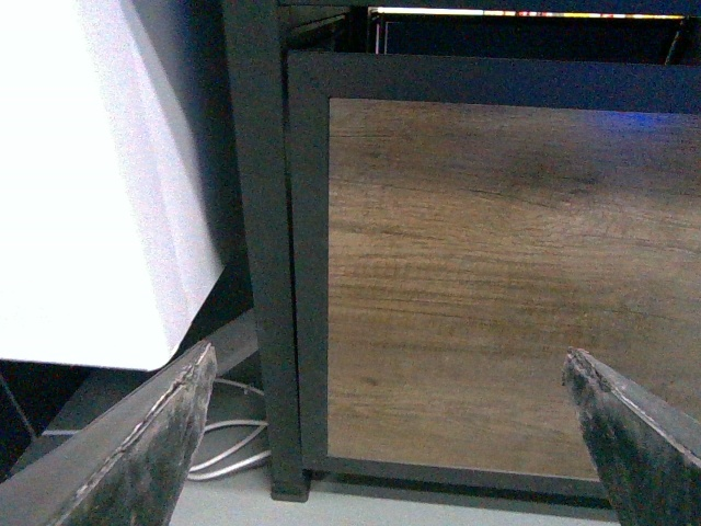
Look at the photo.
Q: Estimate how far from the lens the point at (400,328) is. Use a full sentence.
A: The distance from the camera to the point at (400,328) comes out to 39 centimetres.
Q: Could you estimate how far the point at (418,225) is from the camera? Use a full sentence.
A: The range from the camera to the point at (418,225) is 34 centimetres.
Q: Please tell me the depth of the point at (280,489) as seen from the camera. Use a full sentence.
A: In camera coordinates, the point at (280,489) has a depth of 58 centimetres.
Q: How far away does the point at (459,312) sit from the point where this was shot? Use a full sentence.
A: Seen from the camera, the point at (459,312) lies at a depth of 38 centimetres.
Q: Looking at this photo, what's the depth of the point at (285,76)? Use a full sentence.
A: The distance from the camera to the point at (285,76) comes out to 29 centimetres.
Q: What distance is the point at (471,168) from the camera at? Use a full sentence.
A: Relative to the camera, the point at (471,168) sits at a depth of 31 centimetres.
